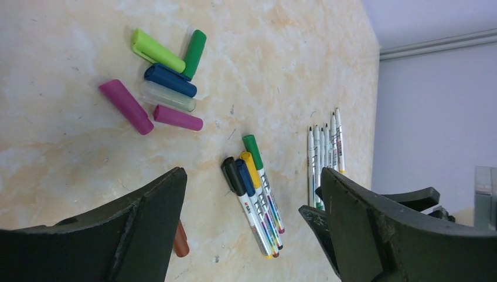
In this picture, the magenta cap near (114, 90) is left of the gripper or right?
left
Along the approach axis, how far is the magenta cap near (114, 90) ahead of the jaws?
4.3 cm
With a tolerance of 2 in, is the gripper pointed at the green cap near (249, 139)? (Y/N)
N
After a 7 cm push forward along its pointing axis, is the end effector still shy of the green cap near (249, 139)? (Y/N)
Y
